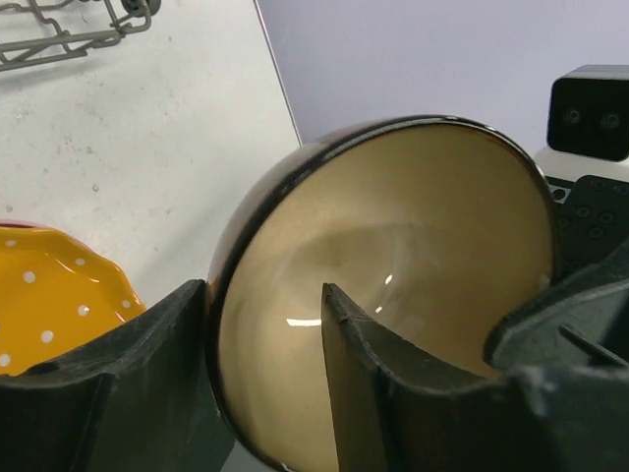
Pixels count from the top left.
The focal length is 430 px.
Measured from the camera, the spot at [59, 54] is 34.4 centimetres away.
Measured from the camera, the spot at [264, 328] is 14.5 centimetres away.
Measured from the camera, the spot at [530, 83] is 63.6 centimetres away.
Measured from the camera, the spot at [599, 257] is 20.1 centimetres away.
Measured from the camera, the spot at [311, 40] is 70.6 centimetres away.
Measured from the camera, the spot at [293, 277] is 14.7 centimetres away.
